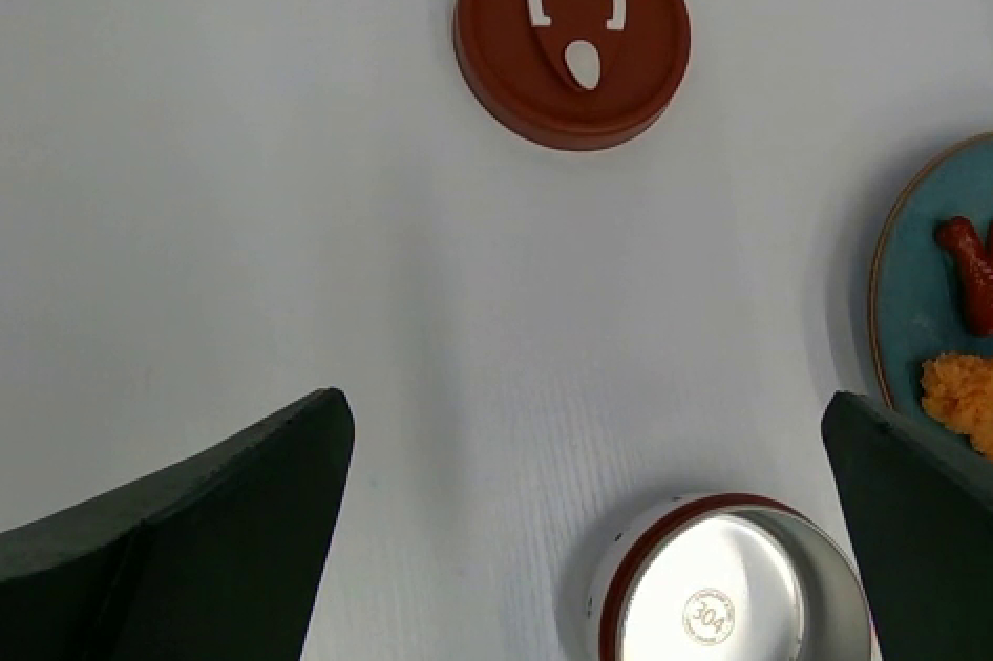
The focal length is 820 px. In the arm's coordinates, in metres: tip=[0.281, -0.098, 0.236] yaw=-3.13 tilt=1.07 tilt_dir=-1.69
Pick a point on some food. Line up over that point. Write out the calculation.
Food: pixel (970, 399)
Where the gripper would land: (478, 442)
Error right in the image ≈ 0.222 m
Error up in the image ≈ 0.022 m
Image right, in the arm's axes = (cos(yaw), sin(yaw)) = (cos(-3.13), sin(-3.13)) = (-1.000, -0.012)
Image up, in the arm's axes = (-sin(yaw), cos(yaw)) = (0.012, -1.000)
Move = error right × image right + error up × image up = 0.222 × (-1.000, -0.012) + 0.022 × (0.012, -1.000) = (-0.222, -0.025) m
Target = tip + move = (0.281, -0.098) + (-0.222, -0.025) = (0.059, -0.123) m
Length of the move = √((-0.222)² + (-0.025)²) = 0.223 m
Lined up to begin with (within 0.02 m)? 0.223 ≥ 0.02, so no
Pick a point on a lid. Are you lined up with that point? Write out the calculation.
Lid: pixel (569, 11)
Where the gripper would land: (478, 442)
Error right in the image ≈ 0.033 m
Error up in the image ≈ 0.203 m
Image right, in the arm's axes = (cos(yaw), sin(yaw)) = (cos(-3.13), sin(-3.13)) = (-1.000, -0.012)
Image up, in the arm's axes = (-sin(yaw), cos(yaw)) = (0.012, -1.000)
Move = error right × image right + error up × image up = 0.033 × (-1.000, -0.012) + 0.203 × (0.012, -1.000) = (-0.031, -0.203) m
Target = tip + move = (0.281, -0.098) + (-0.031, -0.203) = (0.250, -0.301) m
Length of the move = √((-0.031)² + (-0.203)²) = 0.205 m
Lined up (within 0.02 m)? 0.205 ≥ 0.02, so no
